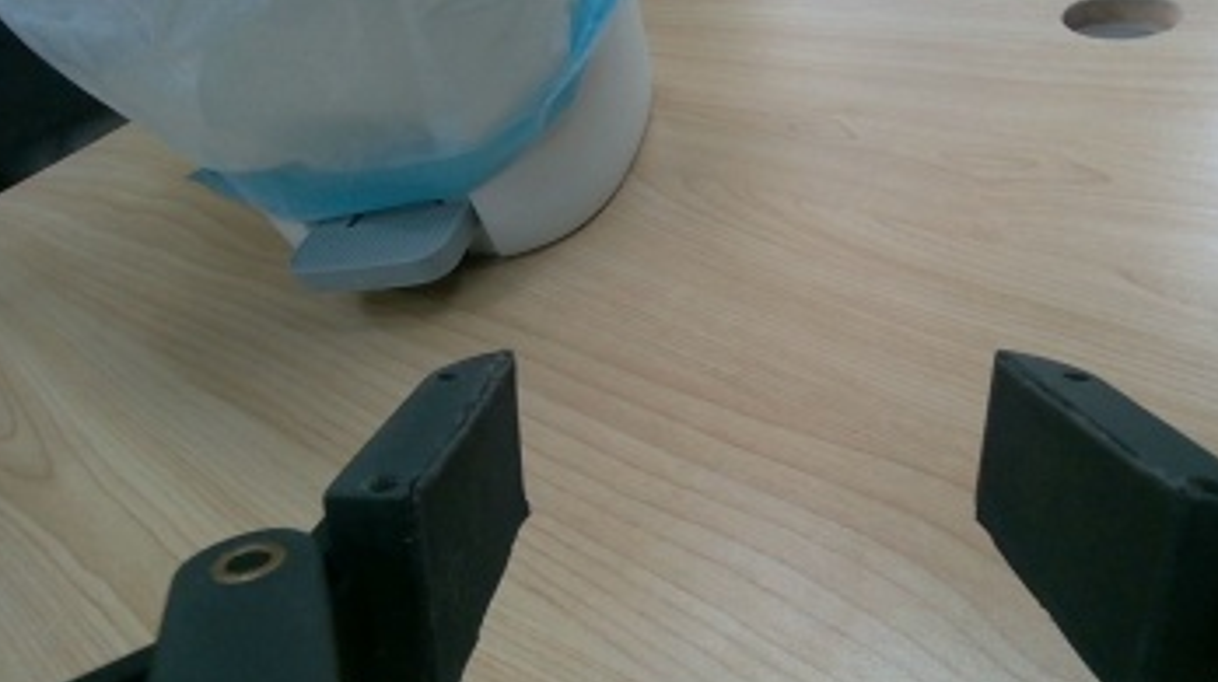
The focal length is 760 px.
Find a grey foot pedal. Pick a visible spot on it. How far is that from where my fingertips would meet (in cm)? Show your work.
Where the fingertips would meet: at (744, 403), depth: about 11.2 cm
Grey foot pedal: at (393, 246), depth: about 27.6 cm
Ahead = object depth - fingertip depth = 27.6 - 11.2 = 16.4 cm
Right of the fingertips: about -11.5 cm
Down from the fingertips: about -4.8 cm
Total distance = sqrt(ahead^2 + right^2 + down^2) = sqrt(16.4^2 + (-11.5)^2 + (-4.8)^2) = 20.6 cm
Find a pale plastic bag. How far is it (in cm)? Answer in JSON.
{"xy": [348, 71], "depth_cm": 23.0}
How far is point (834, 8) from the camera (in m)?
0.42
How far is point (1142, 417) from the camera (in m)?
0.08
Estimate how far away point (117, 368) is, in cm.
31.0
